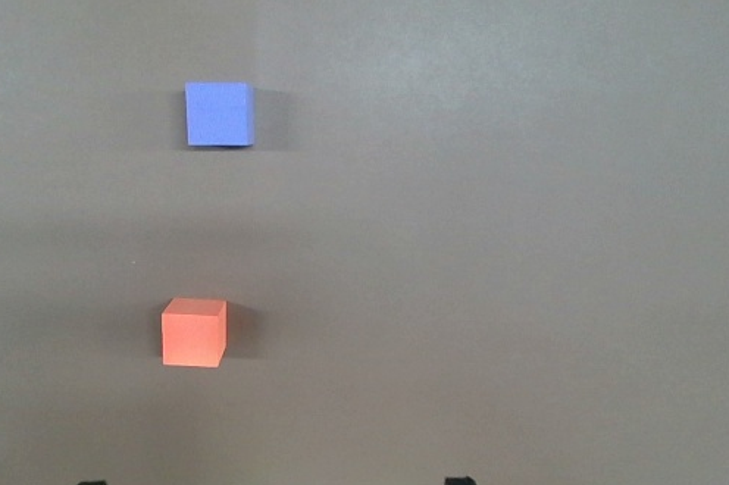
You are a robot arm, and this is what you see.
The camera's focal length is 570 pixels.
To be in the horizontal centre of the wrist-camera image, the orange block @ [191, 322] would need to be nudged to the right.
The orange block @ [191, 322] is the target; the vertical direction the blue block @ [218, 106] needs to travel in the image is down.
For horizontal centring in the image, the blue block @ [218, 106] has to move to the right.
